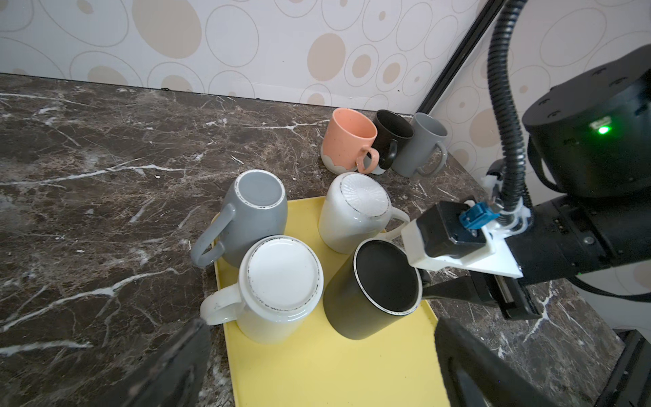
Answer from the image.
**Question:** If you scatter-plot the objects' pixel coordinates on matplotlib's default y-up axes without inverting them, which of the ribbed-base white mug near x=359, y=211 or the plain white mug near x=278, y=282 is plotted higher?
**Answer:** The plain white mug

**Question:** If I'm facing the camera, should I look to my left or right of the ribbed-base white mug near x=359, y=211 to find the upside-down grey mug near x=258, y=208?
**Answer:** Right

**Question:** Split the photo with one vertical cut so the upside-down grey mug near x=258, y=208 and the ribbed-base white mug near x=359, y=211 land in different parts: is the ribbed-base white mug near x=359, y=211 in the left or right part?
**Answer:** Right

